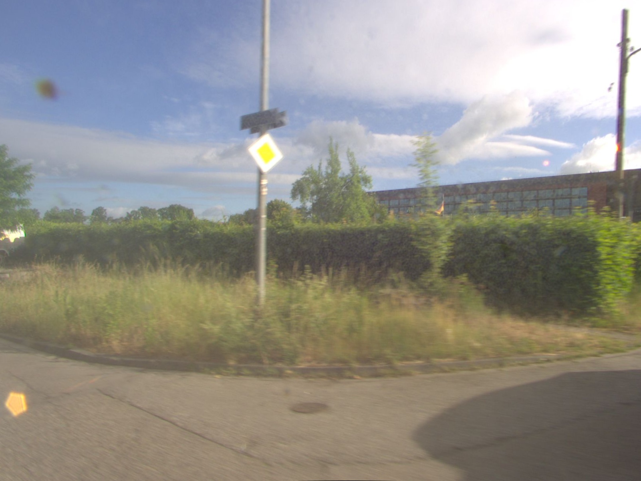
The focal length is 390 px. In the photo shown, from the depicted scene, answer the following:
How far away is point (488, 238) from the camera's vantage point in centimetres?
886

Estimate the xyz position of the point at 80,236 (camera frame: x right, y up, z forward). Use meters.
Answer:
(-12.14, 0.20, 20.79)

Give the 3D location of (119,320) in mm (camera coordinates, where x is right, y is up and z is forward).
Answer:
(-2855, -1096, 5780)

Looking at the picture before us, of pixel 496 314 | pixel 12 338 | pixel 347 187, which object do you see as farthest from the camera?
pixel 347 187

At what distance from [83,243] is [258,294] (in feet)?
51.0

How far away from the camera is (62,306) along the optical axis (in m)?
6.53

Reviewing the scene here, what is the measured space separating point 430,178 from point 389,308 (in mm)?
2424

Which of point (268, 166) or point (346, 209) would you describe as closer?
point (268, 166)

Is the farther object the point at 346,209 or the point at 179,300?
the point at 346,209

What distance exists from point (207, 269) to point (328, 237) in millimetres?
5325

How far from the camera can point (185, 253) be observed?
49.7 feet

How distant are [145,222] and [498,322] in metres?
15.6

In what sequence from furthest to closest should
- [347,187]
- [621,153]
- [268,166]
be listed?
1. [347,187]
2. [621,153]
3. [268,166]

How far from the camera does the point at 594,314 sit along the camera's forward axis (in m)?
7.32

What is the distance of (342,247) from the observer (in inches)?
438

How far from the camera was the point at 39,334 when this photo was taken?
632 cm

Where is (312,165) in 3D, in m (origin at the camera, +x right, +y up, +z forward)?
(-0.32, 3.19, 17.54)

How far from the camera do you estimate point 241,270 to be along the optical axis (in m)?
13.2

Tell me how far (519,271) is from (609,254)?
1760 millimetres

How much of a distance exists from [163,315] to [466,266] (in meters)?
6.50

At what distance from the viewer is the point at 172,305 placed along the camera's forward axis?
21.5 ft

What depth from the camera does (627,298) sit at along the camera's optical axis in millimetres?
8311

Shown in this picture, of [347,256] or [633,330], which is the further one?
[347,256]
